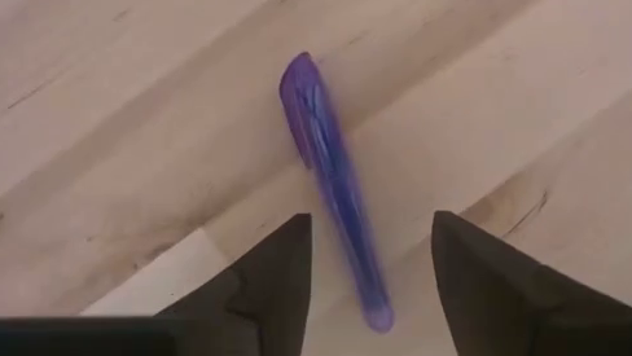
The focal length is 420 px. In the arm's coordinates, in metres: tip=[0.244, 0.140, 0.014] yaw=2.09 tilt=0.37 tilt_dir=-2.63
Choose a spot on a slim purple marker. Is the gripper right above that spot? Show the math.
Slim purple marker: pixel (338, 187)
Spot straight below the gripper: (367, 216)
Gap right in the image ≈ -0.009 m
Gap up in the image ≈ 0.010 m
Image right, in the arm's axes = (cos(yaw), sin(yaw)) = (cos(2.09), sin(2.09)) = (-0.496, 0.868)
Image up, in the arm's axes = (-sin(yaw), cos(yaw)) = (-0.868, -0.496)
Move = gap right × image right + gap up × image up = -0.009 × (-0.496, 0.868) + 0.010 × (-0.868, -0.496) = (-0.004, -0.013) m
New position = tip + move = (0.244, 0.140) + (-0.004, -0.013) = (0.240, 0.127) m
Length of the move = √((-0.004)² + (-0.013)²) = 0.014 m
Lined up (within 0.02 m)? 0.014 < 0.02, so yes
